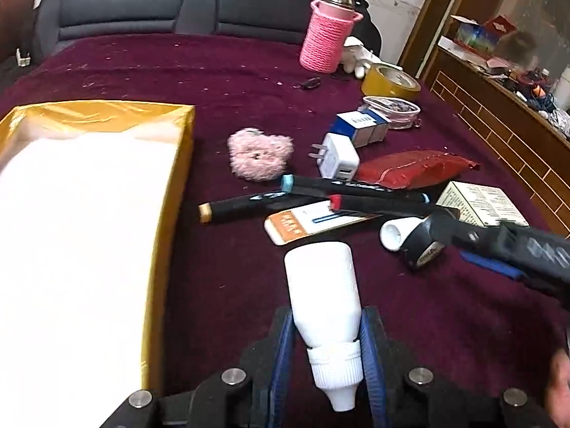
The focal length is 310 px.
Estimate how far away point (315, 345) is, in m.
0.110
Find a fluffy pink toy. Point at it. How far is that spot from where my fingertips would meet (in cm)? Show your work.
Where the fingertips would meet: pixel (327, 315), depth ≈ 13.1 cm
Fluffy pink toy: pixel (259, 155), depth ≈ 27.1 cm
Forward = object depth - fingertip depth = 27.1 - 13.1 = 14.0 cm
Right of the fingertips ≈ -6.1 cm
Down from the fingertips ≈ -10.6 cm
Total distance = √(forward² + right² + down²) = √(14.0² + (-6.1)² + (-10.6)²) = 18.6 cm
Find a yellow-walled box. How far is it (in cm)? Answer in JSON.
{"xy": [170, 217], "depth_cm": 19.5}
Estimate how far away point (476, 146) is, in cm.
52.3
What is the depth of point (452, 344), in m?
0.224
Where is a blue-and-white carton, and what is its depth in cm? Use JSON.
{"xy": [362, 127], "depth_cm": 35.9}
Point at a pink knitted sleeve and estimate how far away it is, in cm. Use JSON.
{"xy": [326, 38], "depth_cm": 50.2}
